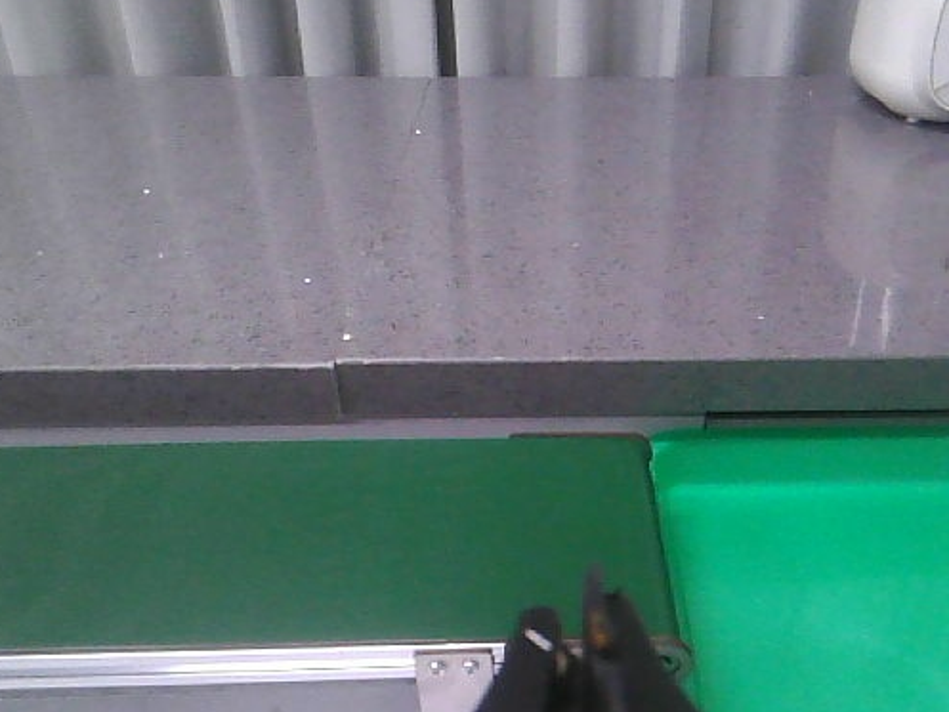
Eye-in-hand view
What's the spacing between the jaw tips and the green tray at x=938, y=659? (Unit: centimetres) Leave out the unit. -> 43.3
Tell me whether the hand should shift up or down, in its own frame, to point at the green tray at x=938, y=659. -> down
